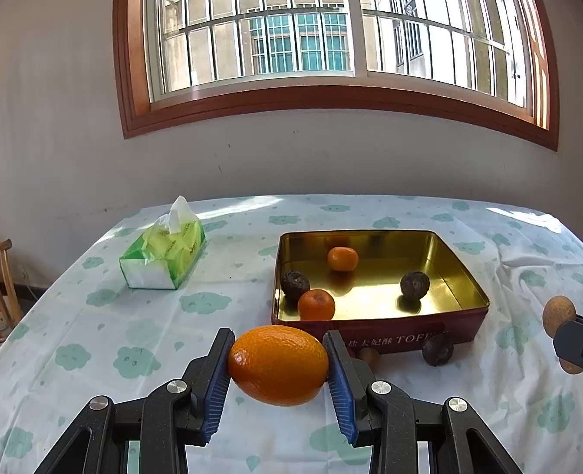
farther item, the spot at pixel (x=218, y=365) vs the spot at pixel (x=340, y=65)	The spot at pixel (x=340, y=65)
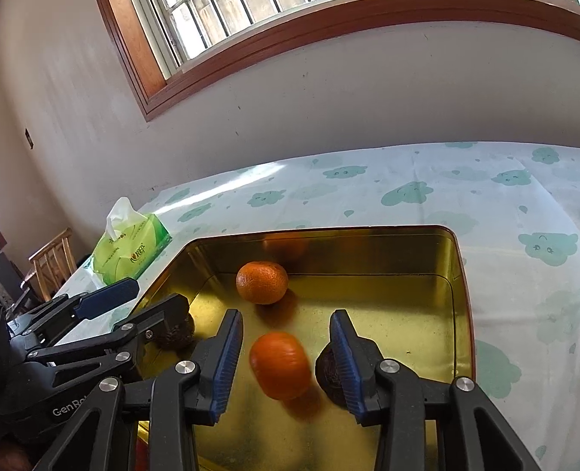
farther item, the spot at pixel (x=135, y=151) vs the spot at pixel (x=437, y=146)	The spot at pixel (x=135, y=151)
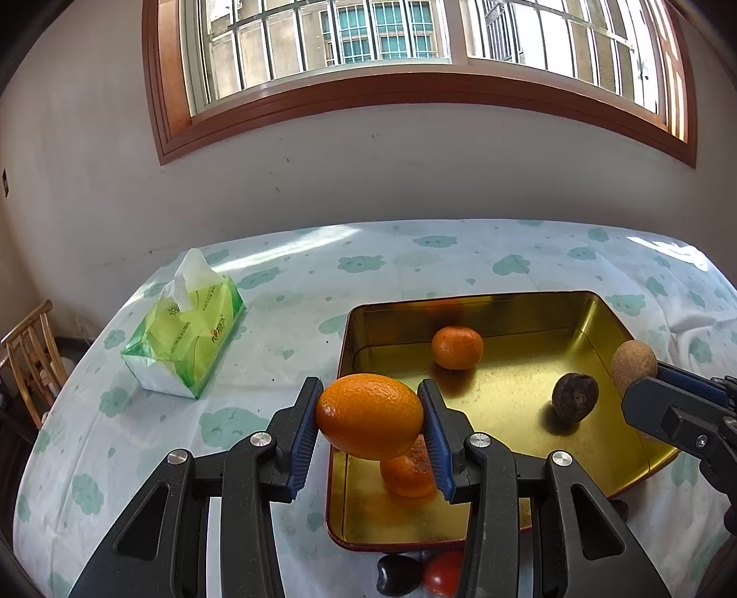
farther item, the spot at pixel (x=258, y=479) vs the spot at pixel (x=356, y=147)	The spot at pixel (x=356, y=147)
